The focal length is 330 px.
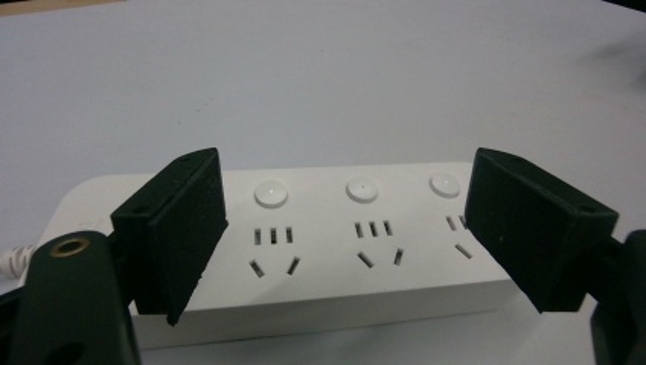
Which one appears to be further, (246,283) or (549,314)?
(549,314)

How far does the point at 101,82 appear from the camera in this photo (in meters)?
0.262

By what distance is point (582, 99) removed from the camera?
11.70 inches

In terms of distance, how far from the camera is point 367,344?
14.0 cm

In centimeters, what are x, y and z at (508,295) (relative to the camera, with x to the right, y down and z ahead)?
(8.1, 5.0, 14.4)

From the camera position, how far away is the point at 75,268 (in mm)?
63

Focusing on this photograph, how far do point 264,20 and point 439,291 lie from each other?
1.150ft

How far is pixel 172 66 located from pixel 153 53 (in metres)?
0.032

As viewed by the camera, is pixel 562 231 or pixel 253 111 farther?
pixel 253 111

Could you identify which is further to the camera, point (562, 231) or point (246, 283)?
point (246, 283)

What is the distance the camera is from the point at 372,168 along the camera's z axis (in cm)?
17.0

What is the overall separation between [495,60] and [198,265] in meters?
0.364

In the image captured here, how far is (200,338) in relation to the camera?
13.2cm

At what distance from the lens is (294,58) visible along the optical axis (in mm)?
313

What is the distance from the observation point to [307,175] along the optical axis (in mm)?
163

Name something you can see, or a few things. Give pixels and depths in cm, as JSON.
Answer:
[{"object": "white plastic power strip", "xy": [335, 244], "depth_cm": 13.7}]

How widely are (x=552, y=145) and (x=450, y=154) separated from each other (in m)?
0.085

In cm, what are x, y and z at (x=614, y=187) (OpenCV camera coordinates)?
(19.3, 0.3, 21.8)
